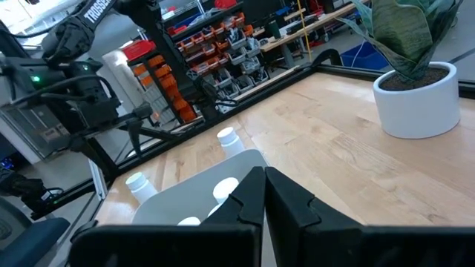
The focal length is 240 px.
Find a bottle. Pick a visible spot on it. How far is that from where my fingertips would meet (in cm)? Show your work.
Where the fingertips would meet: at (262, 175), depth ≈ 10.9 cm
Bottle: at (144, 191), depth ≈ 47.5 cm
Forward = object depth - fingertip depth = 47.5 - 10.9 = 36.6 cm
Right of the fingertips ≈ -19.9 cm
Down from the fingertips ≈ 9.6 cm
Distance = √(forward² + right² + down²) = √(36.6² + (-19.9)² + 9.6²) = 42.8 cm
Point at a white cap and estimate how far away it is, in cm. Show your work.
Position in the image: (226, 185)
Edge pixels: (216, 198), (233, 177)
Size in the image = √((233 - 216)² + (198 - 177)²) = 27 px
True size ≈ 3.5 cm
Depth = focal length · true size / size in the image = 240 · 3.5 / 27 = 31.1 cm
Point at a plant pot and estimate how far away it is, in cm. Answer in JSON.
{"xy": [419, 111], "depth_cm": 30.7}
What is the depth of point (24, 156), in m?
4.371
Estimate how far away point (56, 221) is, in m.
1.622
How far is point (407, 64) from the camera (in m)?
0.308
